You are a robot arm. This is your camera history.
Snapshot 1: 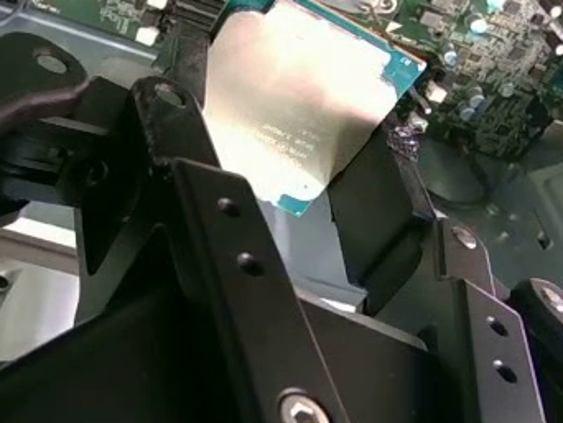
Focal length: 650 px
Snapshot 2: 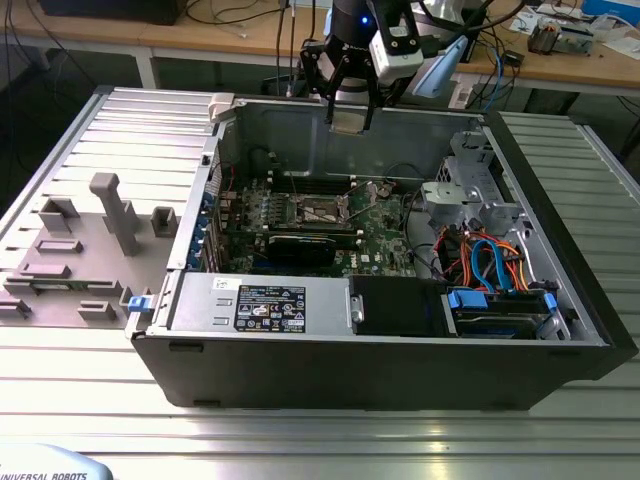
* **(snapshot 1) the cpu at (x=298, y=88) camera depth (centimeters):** 14.3
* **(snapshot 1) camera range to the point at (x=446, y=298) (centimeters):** 10.3
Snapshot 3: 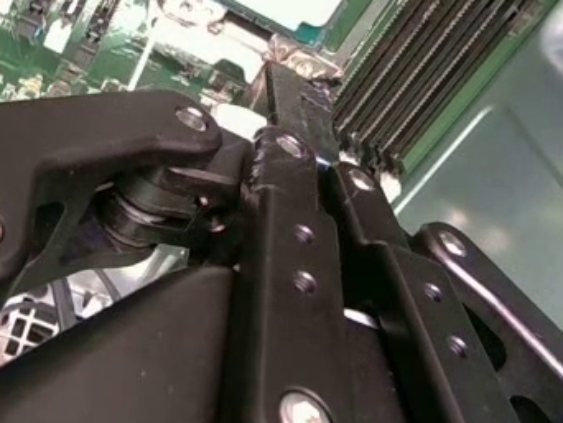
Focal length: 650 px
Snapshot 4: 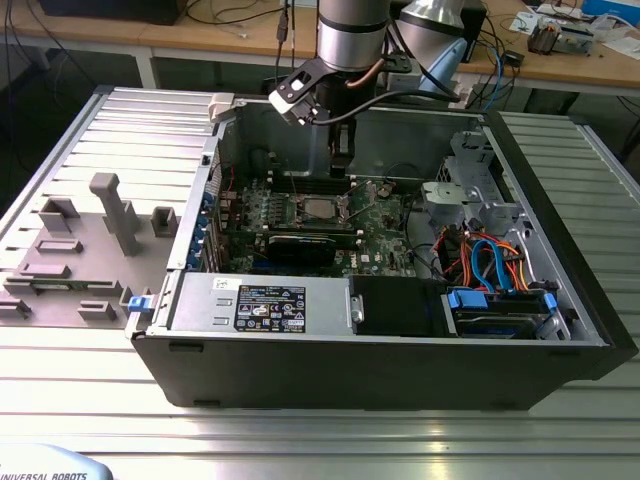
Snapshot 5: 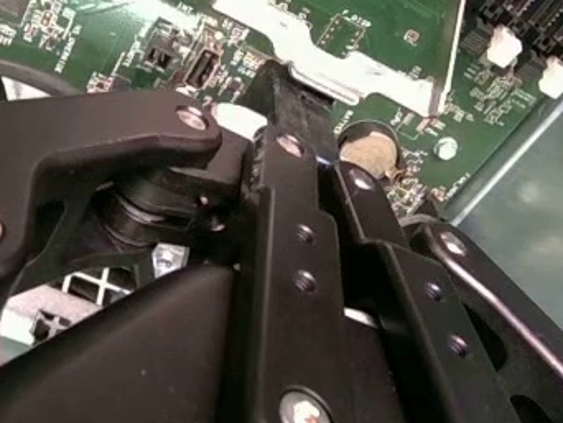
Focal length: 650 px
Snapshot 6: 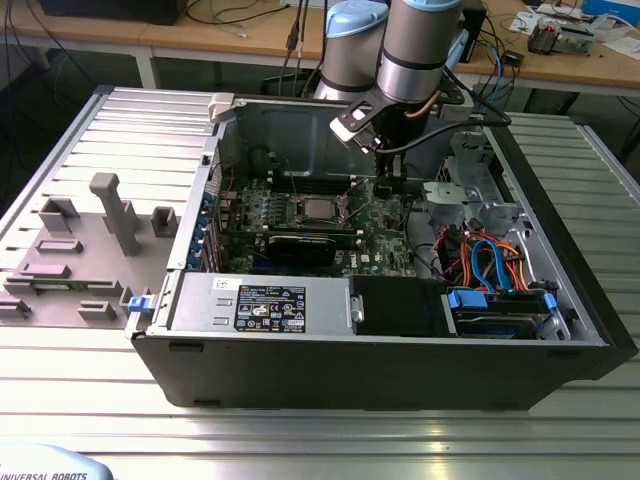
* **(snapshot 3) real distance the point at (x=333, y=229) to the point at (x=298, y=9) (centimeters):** 13.4
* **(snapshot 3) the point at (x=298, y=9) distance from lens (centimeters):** 21.6
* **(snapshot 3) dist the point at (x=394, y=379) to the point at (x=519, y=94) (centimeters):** 17.2
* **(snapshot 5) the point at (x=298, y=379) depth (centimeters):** 6.9
